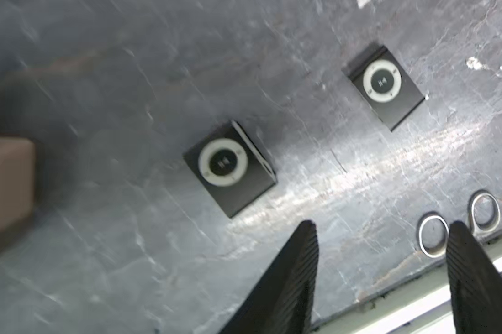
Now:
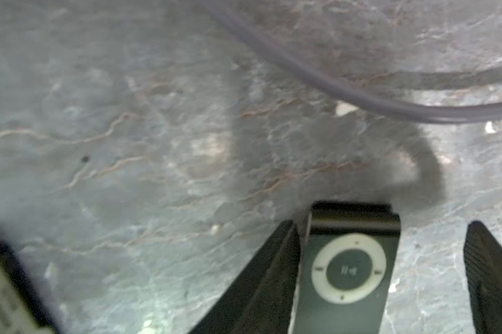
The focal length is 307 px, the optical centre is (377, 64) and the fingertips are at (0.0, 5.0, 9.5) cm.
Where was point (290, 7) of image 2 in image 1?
out of view
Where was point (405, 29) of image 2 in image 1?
out of view
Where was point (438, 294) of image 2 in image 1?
[454, 93]
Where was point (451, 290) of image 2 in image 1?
[461, 89]
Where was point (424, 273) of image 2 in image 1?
[440, 83]
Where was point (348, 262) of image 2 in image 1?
[380, 77]
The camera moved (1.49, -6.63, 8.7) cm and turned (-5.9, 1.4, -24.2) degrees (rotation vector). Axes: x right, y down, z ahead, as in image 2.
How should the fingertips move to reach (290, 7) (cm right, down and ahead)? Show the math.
Same point in image 1: out of view, so can't triangulate
Estimated depth ~ 8.1 cm
Right of the camera = (x - centre x) * depth / focal length = (290 - 377) * 8.1 / 307 = -2.3 cm
Down from the camera = (y - centre y) * depth / focal length = (7 - 64) * 8.1 / 307 = -1.5 cm
From the fingertips = (right, down, depth) - fingertips = (-2.3, -1.5, 8.1) - (0.0, 5.0, 9.5) = (-2.3, -6.5, -1.4) cm
Would the fingertips close on that exact spot? no
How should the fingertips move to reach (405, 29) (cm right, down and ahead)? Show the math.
Same point in image 1: out of view, so can't triangulate
Estimated depth ~ 8.9 cm
Right of the camera = (x - centre x) * depth / focal length = (405 - 377) * 8.9 / 307 = 0.8 cm
Down from the camera = (y - centre y) * depth / focal length = (29 - 64) * 8.9 / 307 = -1.0 cm
From the fingertips = (right, down, depth) - fingertips = (0.8, -1.0, 8.9) - (0.0, 5.0, 9.5) = (0.8, -6.0, -0.6) cm
Would the fingertips close on that exact spot? no
